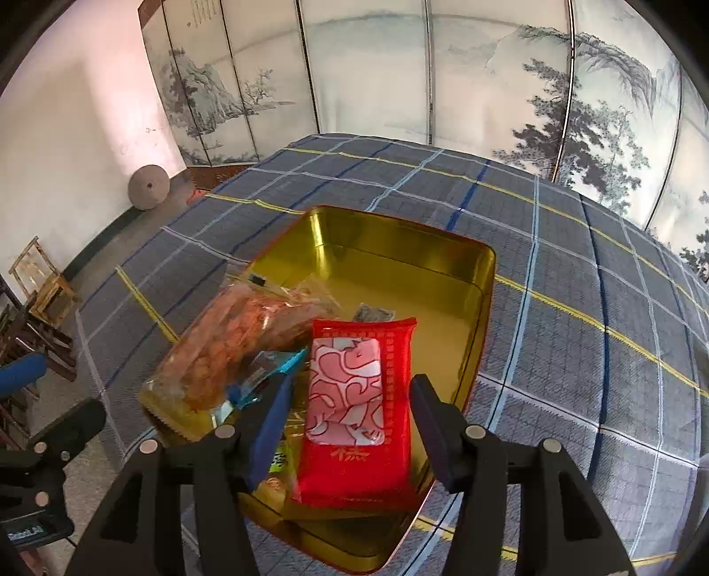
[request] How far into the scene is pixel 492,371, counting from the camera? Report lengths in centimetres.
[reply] ~17.9 centimetres
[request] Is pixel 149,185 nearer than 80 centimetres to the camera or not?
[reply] no
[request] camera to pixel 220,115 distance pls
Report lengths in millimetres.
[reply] ~1190 millimetres
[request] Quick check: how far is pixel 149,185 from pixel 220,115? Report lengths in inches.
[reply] ~56.4 inches
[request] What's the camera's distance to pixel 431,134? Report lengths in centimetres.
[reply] ~86.0 centimetres
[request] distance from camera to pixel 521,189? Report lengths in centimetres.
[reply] ~36.0 centimetres
